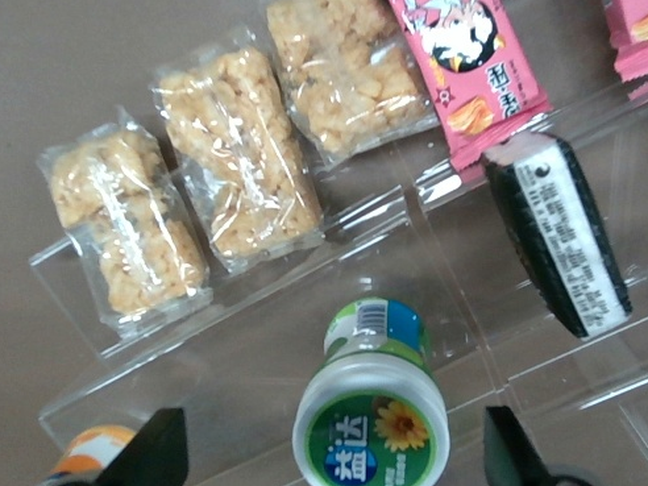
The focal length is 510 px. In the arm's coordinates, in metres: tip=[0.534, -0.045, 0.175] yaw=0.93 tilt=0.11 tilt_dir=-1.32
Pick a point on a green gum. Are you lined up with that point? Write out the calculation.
Green gum: pixel (372, 426)
Spot straight below the gripper: (348, 378)
Error right in the picture: about 0.009 m
Error up in the picture: about -0.015 m
Picture right, in the arm's axes = (cos(yaw), sin(yaw)) = (cos(0.93), sin(0.93)) = (0.598, 0.802)
Picture up, in the arm's axes = (-sin(yaw), cos(yaw)) = (-0.802, 0.598)
Move = error right * picture right + error up * picture up = 0.009 * (0.598, 0.802) + (-0.015) * (-0.802, 0.598) = (0.017, -0.002) m
Goal = tip + move = (0.534, -0.045) + (0.017, -0.002) = (0.551, -0.047) m
Distance to move = sqrt(0.017^2 + (-0.002)^2) = 0.017 m
Lined up (within 0.02 m)? 0.017 < 0.02, so yes
